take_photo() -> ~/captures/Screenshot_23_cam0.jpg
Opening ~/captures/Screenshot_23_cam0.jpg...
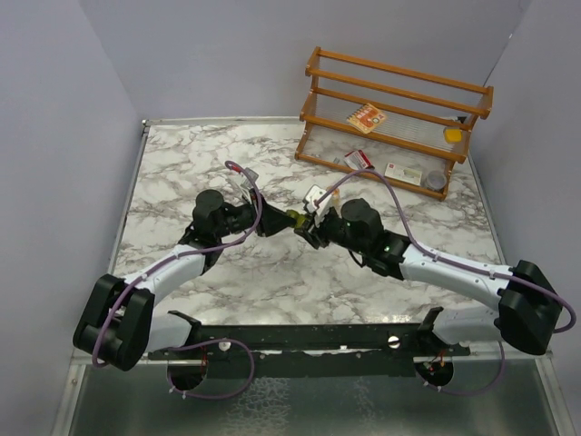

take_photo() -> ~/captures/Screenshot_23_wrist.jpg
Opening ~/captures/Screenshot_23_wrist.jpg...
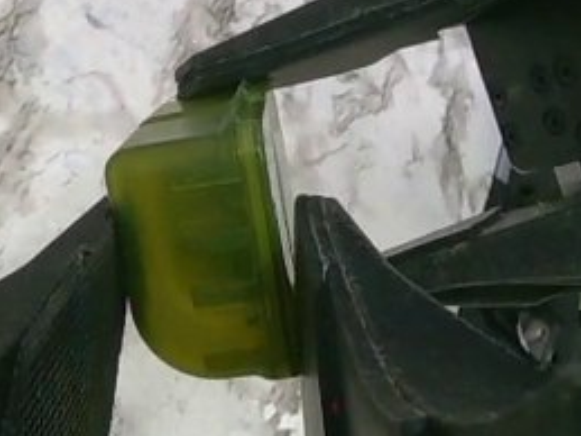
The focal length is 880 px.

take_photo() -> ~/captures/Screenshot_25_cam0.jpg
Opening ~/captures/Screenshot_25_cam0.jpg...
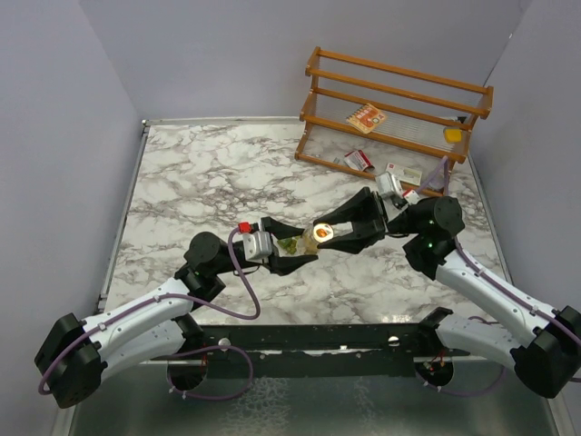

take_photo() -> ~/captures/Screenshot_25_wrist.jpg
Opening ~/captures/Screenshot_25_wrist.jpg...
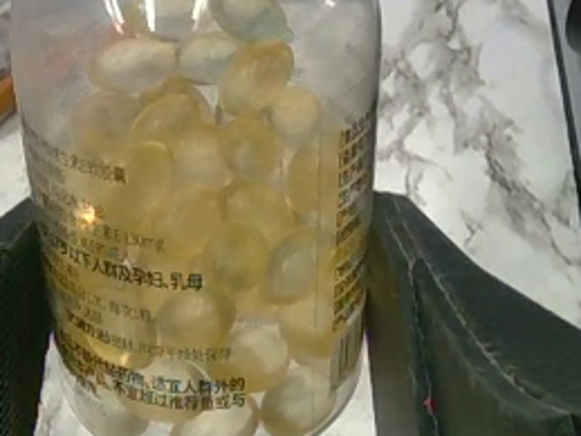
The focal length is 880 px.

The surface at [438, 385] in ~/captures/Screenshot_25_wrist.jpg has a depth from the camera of 3.9 inches.
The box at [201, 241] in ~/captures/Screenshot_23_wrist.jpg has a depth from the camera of 5.1 inches.
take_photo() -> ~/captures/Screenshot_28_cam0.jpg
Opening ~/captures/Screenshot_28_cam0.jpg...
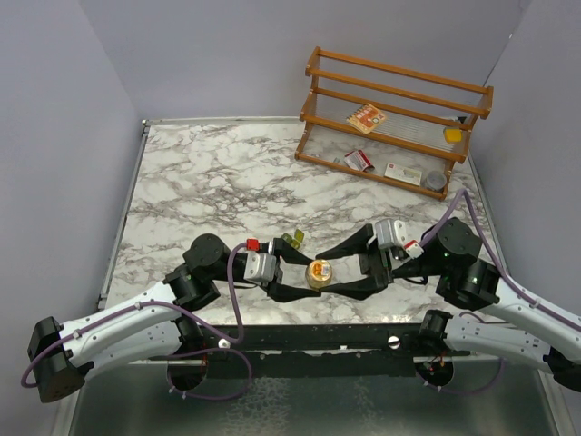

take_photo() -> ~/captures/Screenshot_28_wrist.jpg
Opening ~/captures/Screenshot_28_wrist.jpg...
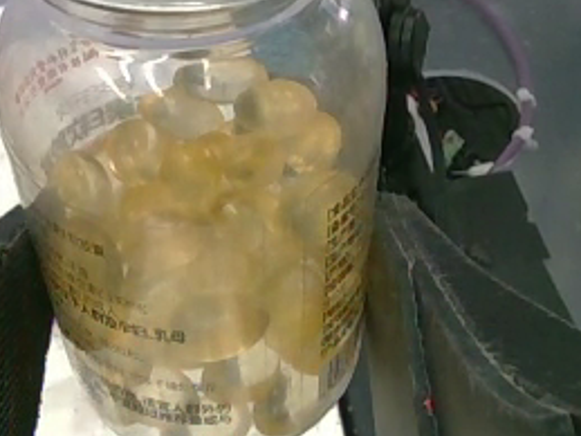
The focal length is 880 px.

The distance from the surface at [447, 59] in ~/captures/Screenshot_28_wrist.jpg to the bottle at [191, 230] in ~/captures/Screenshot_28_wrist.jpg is 20.5 inches.
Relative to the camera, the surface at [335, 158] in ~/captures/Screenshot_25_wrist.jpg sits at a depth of 4.5 inches.
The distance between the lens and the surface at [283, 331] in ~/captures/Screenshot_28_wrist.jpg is 4.7 inches.
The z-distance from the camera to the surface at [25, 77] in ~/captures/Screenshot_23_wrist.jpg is 14.1 inches.
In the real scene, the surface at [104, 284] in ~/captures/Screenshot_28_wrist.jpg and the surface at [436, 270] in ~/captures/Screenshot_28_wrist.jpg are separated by 1.6 inches, point to point.
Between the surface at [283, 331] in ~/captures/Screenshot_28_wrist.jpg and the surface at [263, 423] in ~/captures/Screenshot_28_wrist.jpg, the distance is 0.7 inches.
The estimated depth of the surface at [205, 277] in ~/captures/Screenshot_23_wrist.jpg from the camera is 5.1 inches.
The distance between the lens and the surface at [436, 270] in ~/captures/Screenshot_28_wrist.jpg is 4.3 inches.
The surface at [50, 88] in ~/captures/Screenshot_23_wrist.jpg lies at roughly 14.3 inches from the camera.
